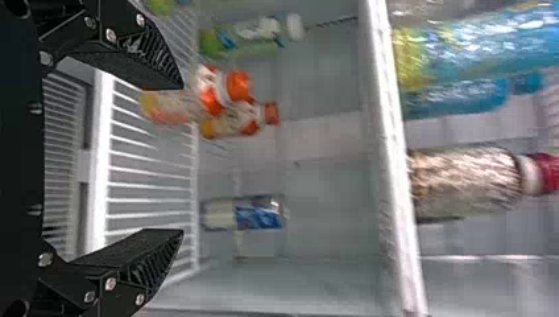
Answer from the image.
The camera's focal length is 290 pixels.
The depth of the can @ (244,213) is forty-two centimetres.
In camera coordinates, pixel (411,126) has a depth of fifty-three centimetres.
The depth of pixel (429,61) is twenty-six centimetres.
Pixel (359,193) appears at a camera distance of fifty-four centimetres.
The camera is separated from pixel (234,194) by sixty-one centimetres.
